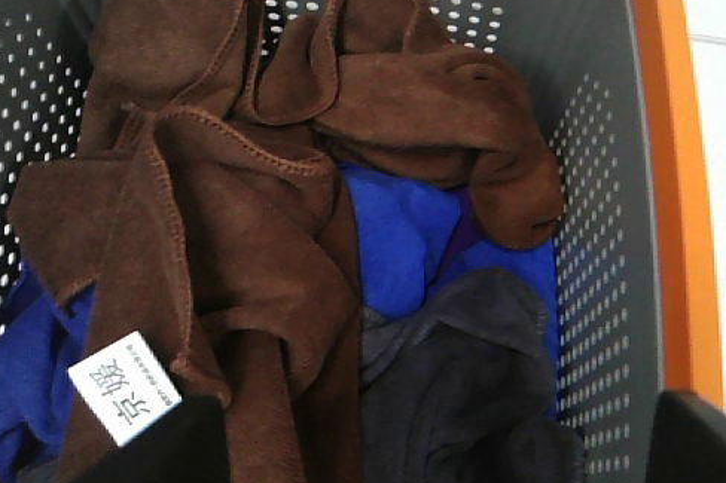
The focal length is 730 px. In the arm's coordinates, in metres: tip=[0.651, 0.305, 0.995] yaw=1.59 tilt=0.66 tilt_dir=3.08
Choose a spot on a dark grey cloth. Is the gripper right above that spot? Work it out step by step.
Dark grey cloth: at (463, 479)
Spot straight below the gripper: (398, 465)
Offset right in the image ≈ 0.026 m
Offset up in the image ≈ -0.004 m
Image right, in the arm's axes = (cos(yaw), sin(yaw)) = (cos(1.59), sin(1.59)) = (-0.019, 1.000)
Image up, in the arm's axes = (-sin(yaw), cos(yaw)) = (-1.000, -0.019)
Move = offset right × image right + offset up × image up = 0.026 × (-0.019, 1.000) + (-0.004) × (-1.000, -0.019) = (0.004, 0.026) m
Target = tip + move = (0.651, 0.305) + (0.004, 0.026) = (0.655, 0.331) m
Length of the move = √(0.004² + 0.026²) = 0.026 m
Lined up (within 0.02 m)? 0.026 ≥ 0.02, so no
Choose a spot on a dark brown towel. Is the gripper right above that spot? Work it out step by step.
Dark brown towel: at (232, 198)
Spot straight below the gripper: (398, 465)
Offset right in the image ≈ -0.068 m
Offset up in the image ≈ 0.099 m
Image right, in the arm's axes = (cos(yaw), sin(yaw)) = (cos(1.59), sin(1.59)) = (-0.019, 1.000)
Image up, in the arm's axes = (-sin(yaw), cos(yaw)) = (-1.000, -0.019)
Move = offset right × image right + offset up × image up = -0.068 × (-0.019, 1.000) + 0.099 × (-1.000, -0.019) = (-0.098, -0.070) m
Target = tip + move = (0.651, 0.305) + (-0.098, -0.070) = (0.553, 0.235) m
Length of the move = √((-0.098)² + (-0.070)²) = 0.120 m
Lined up (within 0.02 m)? 0.120 ≥ 0.02, so no
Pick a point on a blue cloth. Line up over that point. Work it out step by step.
Blue cloth: at (394, 235)
Spot straight below the gripper: (398, 465)
Offset right in the image ≈ -0.004 m
Offset up in the image ≈ 0.103 m
Image right, in the arm's axes = (cos(yaw), sin(yaw)) = (cos(1.59), sin(1.59)) = (-0.019, 1.000)
Image up, in the arm's axes = (-sin(yaw), cos(yaw)) = (-1.000, -0.019)
Move = offset right × image right + offset up × image up = -0.004 × (-0.019, 1.000) + 0.103 × (-1.000, -0.019) = (-0.103, -0.006) m
Target = tip + move = (0.651, 0.305) + (-0.103, -0.006) = (0.548, 0.299) m
Length of the move = √((-0.103)² + (-0.006)²) = 0.103 m
Lined up before the move (within 0.02 m)? 0.103 ≥ 0.02, so no
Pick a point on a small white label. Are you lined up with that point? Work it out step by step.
Small white label: at (125, 388)
Spot straight below the gripper: (398, 465)
Offset right in the image ≈ -0.095 m
Offset up in the image ≈ 0.024 m
Image right, in the arm's axes = (cos(yaw), sin(yaw)) = (cos(1.59), sin(1.59)) = (-0.019, 1.000)
Image up, in the arm's axes = (-sin(yaw), cos(yaw)) = (-1.000, -0.019)
Move = offset right × image right + offset up × image up = -0.095 × (-0.019, 1.000) + 0.024 × (-1.000, -0.019) = (-0.022, -0.095) m
Target = tip + move = (0.651, 0.305) + (-0.022, -0.095) = (0.629, 0.210) m
Length of the move = √((-0.022)² + (-0.095)²) = 0.098 m
Lined up (within 0.02 m)? 0.098 ≥ 0.02, so no
